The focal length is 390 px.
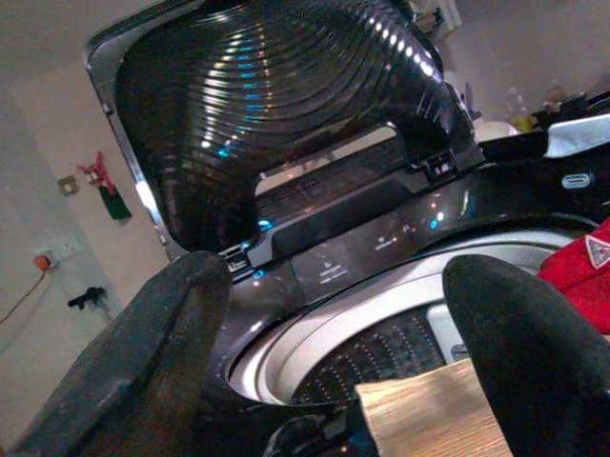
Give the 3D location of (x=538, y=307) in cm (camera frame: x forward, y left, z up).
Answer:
(6.9, -4.1, -1.4)

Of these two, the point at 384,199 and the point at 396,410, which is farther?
the point at 384,199

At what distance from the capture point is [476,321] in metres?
0.088

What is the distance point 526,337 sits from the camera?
70mm

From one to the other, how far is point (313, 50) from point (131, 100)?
23.3 centimetres

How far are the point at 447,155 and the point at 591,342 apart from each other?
19.81 inches

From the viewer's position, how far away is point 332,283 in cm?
52.4

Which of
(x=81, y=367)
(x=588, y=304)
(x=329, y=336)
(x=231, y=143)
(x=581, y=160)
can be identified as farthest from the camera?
(x=329, y=336)

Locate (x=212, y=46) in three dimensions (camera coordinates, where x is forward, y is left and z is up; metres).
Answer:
(0.474, 0.121, 0.227)

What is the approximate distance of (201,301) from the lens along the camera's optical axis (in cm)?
8.0

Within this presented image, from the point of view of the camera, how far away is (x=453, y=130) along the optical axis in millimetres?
525

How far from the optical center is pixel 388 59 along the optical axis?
1.608 ft

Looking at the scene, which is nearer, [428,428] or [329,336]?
[428,428]

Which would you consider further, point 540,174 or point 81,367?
point 540,174

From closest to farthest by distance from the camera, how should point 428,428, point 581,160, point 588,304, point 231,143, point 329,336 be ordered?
point 428,428, point 588,304, point 581,160, point 231,143, point 329,336

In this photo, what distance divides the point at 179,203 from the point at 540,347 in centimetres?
44.6

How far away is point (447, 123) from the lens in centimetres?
52.3

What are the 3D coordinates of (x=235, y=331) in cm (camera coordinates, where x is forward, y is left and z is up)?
(46.2, 8.9, -12.4)

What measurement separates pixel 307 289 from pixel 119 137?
0.306 meters

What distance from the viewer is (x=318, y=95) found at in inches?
18.81

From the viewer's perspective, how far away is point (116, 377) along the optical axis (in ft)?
0.186

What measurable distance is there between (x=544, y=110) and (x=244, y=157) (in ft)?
3.503

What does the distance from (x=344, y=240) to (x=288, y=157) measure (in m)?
0.137
